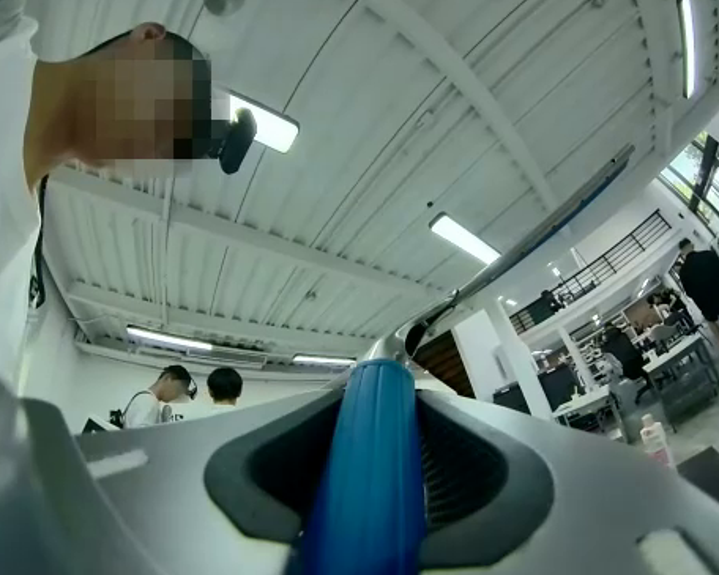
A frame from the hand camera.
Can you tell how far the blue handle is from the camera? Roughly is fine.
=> 6cm
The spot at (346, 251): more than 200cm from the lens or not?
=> yes
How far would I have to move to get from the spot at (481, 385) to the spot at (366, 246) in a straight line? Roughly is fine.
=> 308cm
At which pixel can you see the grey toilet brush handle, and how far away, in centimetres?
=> The camera can't see the grey toilet brush handle from here.
